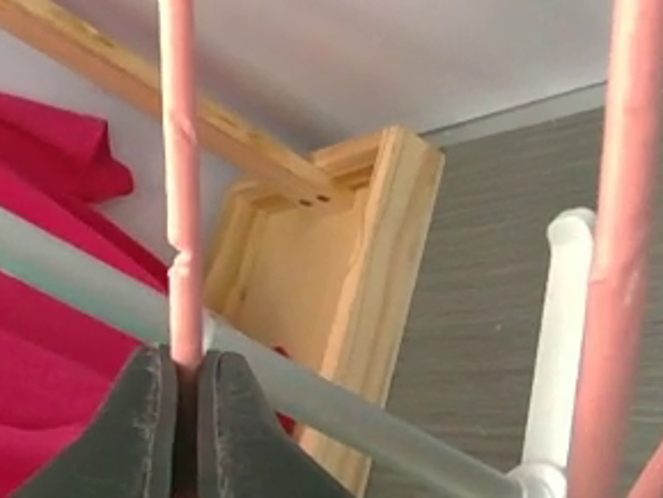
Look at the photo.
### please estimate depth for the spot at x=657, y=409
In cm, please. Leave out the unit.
54.5

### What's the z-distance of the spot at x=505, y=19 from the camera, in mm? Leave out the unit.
669

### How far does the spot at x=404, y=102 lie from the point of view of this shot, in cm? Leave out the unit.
79.7

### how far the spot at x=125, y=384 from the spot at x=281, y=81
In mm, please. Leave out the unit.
714

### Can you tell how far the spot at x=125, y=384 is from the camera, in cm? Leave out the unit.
12.2

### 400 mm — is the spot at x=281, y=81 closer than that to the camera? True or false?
False

